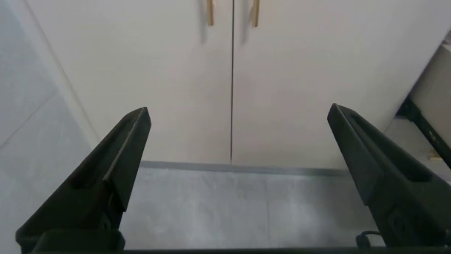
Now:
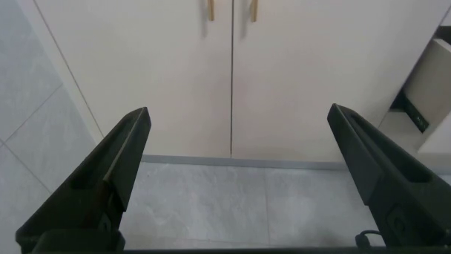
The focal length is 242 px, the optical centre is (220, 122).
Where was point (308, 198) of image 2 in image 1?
[310, 205]
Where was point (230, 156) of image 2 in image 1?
[230, 162]
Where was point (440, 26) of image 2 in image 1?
[450, 31]
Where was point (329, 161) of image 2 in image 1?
[331, 167]
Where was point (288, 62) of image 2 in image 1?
[291, 68]
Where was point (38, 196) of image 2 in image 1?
[32, 205]
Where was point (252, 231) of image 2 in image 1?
[252, 239]
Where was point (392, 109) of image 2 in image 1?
[397, 116]
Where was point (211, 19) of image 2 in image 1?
[211, 24]
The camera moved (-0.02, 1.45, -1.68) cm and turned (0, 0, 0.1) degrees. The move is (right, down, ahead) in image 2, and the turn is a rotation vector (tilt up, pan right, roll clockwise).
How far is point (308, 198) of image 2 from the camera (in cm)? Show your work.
Same point in image 1: (310, 205)
Lens distortion: small
Corrected for the turn = (310, 205) rotated by (0, 0, -0.1) degrees = (310, 205)
Shift in y = 205 - 198 = 7 px, too small to triangulate
Estimated depth ≈ 74.0 cm
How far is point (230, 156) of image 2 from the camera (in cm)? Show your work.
Same point in image 1: (230, 162)
Lens distortion: small
Corrected for the turn = (230, 162) rotated by (0, 0, -0.1) degrees = (230, 162)
Shift in y = 162 - 156 = 6 px, too small to triangulate
Estimated depth ≈ 72.2 cm
